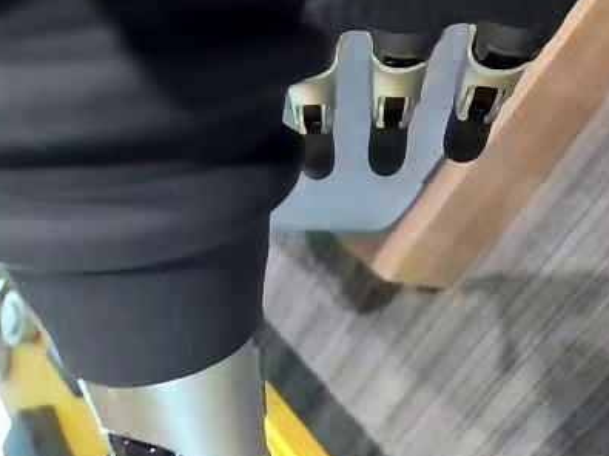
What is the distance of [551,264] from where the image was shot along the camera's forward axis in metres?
0.539

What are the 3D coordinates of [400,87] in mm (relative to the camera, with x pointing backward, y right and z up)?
(-144, 29, 42)

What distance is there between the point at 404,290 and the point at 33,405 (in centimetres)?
62.3

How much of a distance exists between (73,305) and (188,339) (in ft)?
0.053

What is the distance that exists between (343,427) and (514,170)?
1.426ft

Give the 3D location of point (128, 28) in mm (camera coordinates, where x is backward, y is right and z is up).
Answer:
(-50, -18, 20)

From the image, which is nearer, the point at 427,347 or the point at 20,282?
the point at 20,282

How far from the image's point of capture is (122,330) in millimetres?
65

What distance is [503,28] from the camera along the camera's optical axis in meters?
0.092

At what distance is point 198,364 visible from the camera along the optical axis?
70 millimetres

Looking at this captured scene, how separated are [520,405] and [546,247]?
0.193 meters

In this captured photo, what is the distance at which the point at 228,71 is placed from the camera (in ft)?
0.187

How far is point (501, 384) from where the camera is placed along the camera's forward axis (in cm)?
55.0

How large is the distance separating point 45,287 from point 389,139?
135 mm

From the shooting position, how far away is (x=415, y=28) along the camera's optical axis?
85 mm

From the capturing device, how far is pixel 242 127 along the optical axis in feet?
0.204

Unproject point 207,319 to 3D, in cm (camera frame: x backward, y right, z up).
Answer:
(-6.8, -1.4, -1.4)

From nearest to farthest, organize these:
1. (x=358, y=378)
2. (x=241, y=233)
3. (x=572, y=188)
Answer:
(x=241, y=233), (x=572, y=188), (x=358, y=378)

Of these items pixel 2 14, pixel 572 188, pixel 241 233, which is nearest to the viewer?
pixel 2 14

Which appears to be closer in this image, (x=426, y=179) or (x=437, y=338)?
(x=426, y=179)

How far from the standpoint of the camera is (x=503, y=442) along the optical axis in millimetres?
540

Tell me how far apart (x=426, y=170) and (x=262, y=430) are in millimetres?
385
